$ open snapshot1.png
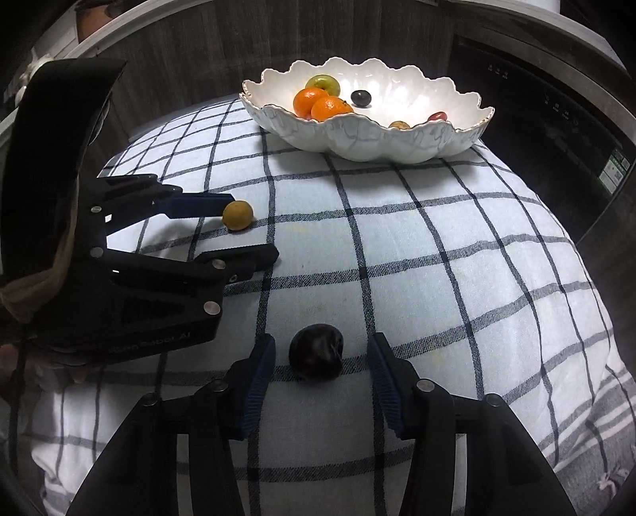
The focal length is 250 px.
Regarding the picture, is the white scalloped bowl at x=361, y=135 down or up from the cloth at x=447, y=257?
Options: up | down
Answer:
up
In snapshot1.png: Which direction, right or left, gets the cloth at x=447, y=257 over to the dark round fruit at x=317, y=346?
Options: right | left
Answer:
left
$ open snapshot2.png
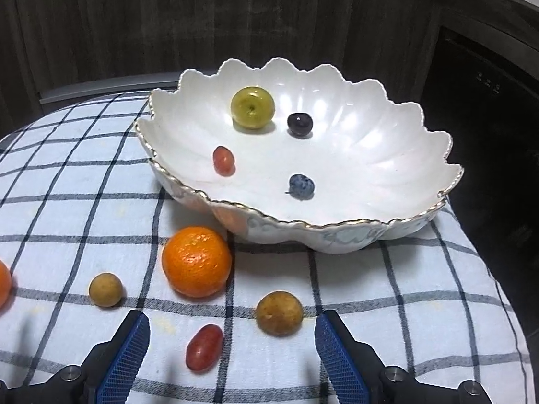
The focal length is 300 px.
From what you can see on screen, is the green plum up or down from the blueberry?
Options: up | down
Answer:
up
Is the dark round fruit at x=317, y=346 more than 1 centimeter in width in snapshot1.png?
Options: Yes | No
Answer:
Yes
